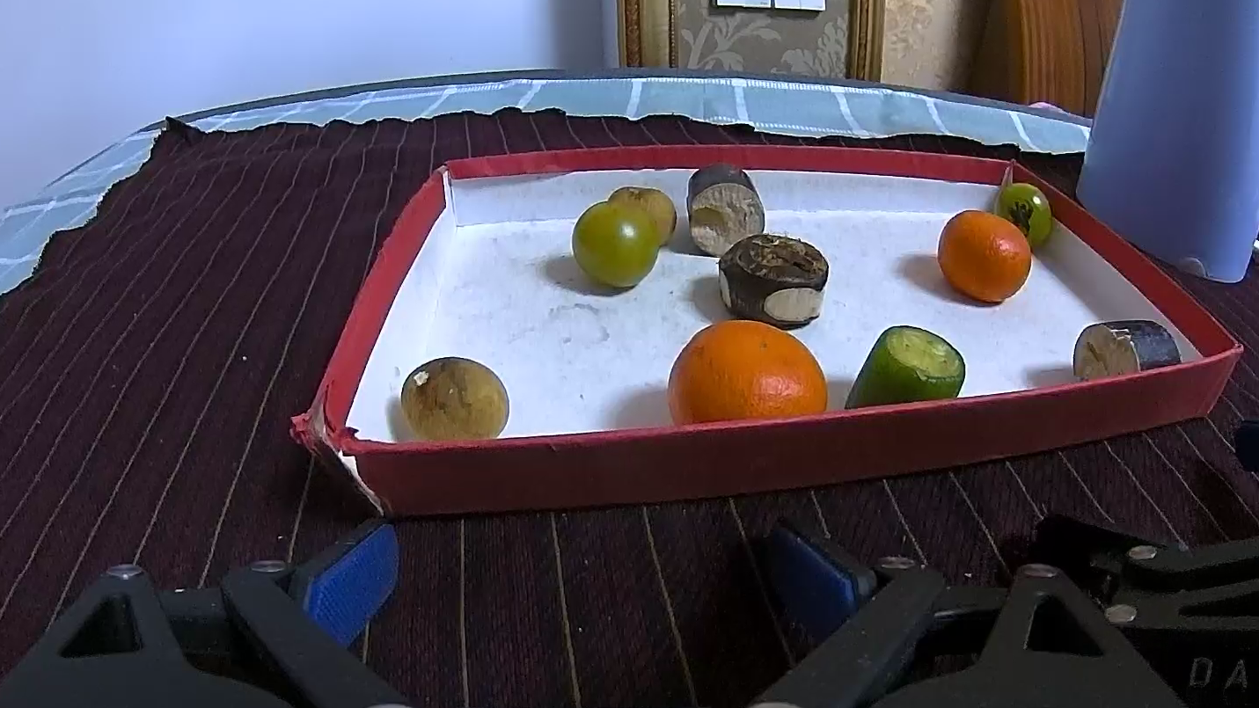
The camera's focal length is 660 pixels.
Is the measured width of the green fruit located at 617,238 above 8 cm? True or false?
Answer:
false
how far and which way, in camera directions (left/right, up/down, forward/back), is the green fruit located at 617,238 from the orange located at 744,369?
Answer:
2.8 cm left, 4.9 cm up, 8.2 cm forward
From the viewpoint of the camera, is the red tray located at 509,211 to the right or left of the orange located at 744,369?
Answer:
left
